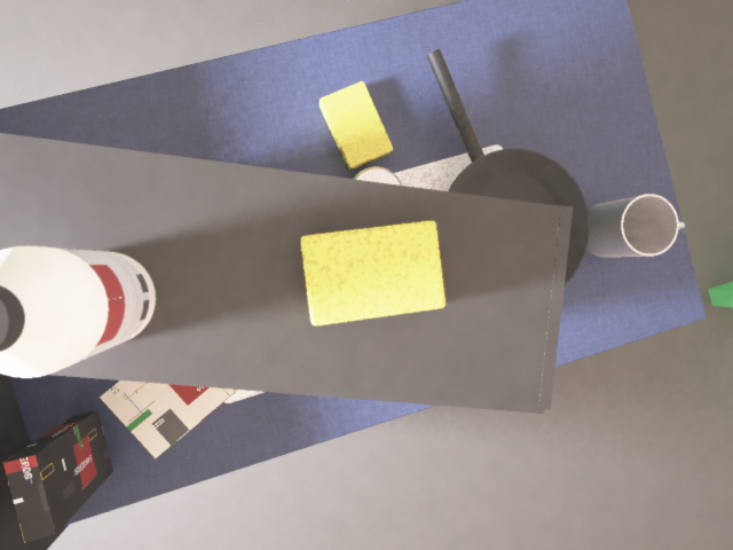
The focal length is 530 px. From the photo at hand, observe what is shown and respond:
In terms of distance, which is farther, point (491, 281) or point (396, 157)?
point (396, 157)

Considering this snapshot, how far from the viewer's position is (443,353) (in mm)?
391

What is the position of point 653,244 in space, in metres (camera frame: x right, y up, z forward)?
(0.435, 0.046, 0.810)

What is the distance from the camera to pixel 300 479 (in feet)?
5.405

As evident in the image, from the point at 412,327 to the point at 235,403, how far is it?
51.0 centimetres

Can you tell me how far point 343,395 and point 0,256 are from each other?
0.225 meters

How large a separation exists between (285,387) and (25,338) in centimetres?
18.0

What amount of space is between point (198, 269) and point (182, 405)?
481mm

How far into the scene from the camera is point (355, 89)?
0.796 meters

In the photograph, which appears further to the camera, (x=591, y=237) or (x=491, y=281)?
(x=591, y=237)

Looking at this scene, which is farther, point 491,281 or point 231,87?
point 231,87

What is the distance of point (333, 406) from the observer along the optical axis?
2.727 ft

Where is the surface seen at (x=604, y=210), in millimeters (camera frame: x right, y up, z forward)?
(365, 99, 821)

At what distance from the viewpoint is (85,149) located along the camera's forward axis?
1.173 ft

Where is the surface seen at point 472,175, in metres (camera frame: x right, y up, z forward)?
(0.165, 0.154, 0.832)

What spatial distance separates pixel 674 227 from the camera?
2.554ft

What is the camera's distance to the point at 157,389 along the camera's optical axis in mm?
776

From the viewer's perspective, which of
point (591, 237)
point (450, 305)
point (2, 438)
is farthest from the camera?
point (591, 237)

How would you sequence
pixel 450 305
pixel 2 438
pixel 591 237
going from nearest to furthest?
pixel 450 305 → pixel 2 438 → pixel 591 237

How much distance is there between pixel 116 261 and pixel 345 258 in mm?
140

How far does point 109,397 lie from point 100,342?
0.560 meters

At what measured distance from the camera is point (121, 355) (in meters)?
0.363

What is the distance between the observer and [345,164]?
0.823 meters
